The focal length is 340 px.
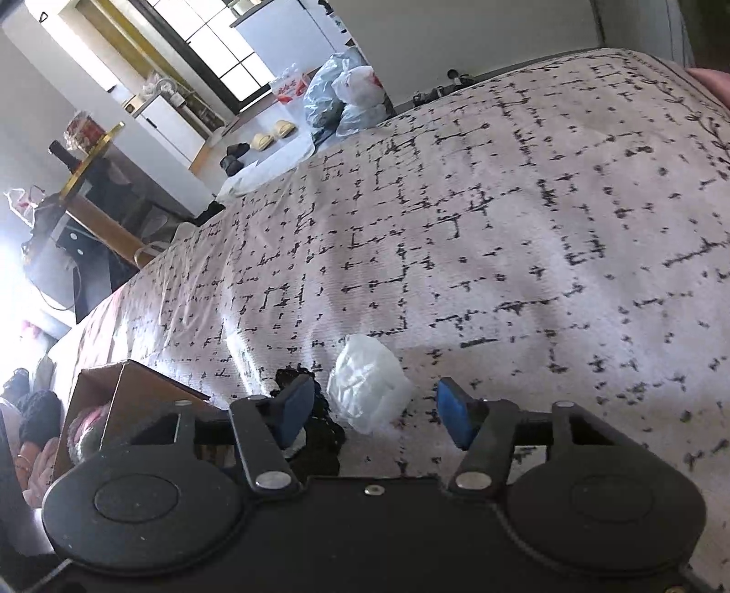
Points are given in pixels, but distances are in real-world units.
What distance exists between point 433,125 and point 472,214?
119mm

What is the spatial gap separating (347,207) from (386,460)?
0.686 ft

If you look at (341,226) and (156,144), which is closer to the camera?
(341,226)

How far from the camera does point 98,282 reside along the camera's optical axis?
3.269 ft

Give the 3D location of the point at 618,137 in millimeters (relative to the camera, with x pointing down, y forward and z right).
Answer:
(-113, 170, 169)

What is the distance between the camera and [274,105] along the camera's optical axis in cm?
224.4

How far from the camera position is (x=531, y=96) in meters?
0.233

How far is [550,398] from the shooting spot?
0.142m

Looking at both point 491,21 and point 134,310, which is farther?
point 491,21

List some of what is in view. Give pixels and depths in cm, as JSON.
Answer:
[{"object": "crumpled white plastic bag", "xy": [367, 389], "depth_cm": 16.4}]

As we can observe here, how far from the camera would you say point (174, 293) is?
1.309 ft

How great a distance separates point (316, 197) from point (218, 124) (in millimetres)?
3060

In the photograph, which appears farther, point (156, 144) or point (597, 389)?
point (156, 144)

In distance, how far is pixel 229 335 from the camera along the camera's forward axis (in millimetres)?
287

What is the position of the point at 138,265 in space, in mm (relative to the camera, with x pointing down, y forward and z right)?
(-109, 862, -726)

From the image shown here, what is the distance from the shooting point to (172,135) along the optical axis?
2114 millimetres

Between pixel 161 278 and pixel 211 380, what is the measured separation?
26.9 cm

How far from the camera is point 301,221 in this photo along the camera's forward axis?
315 millimetres
